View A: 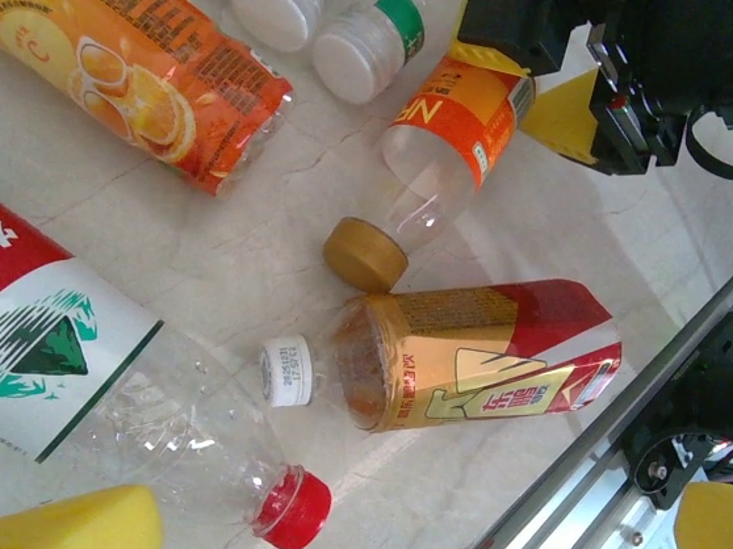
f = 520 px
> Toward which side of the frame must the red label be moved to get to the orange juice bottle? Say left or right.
right
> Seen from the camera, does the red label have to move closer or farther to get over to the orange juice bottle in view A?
farther
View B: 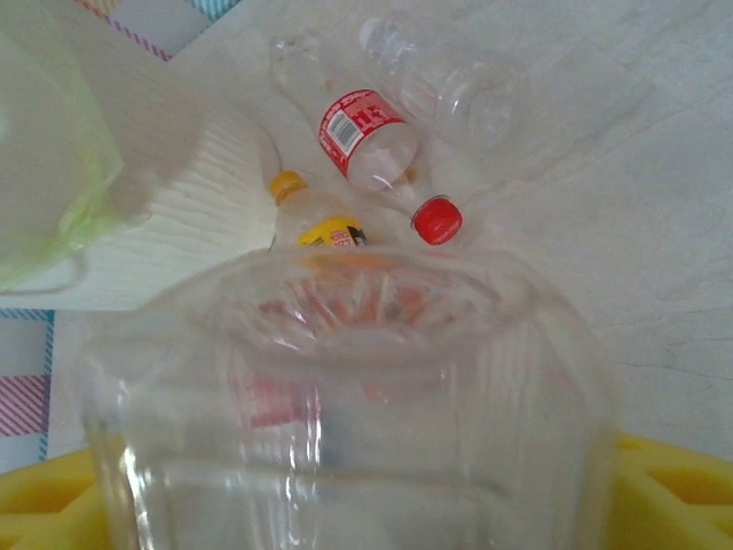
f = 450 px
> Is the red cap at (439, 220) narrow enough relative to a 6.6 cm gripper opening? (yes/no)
yes
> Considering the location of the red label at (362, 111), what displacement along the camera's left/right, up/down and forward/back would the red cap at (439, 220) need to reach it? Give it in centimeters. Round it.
left: 5 / up: 8 / forward: 3
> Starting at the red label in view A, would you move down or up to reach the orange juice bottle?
down
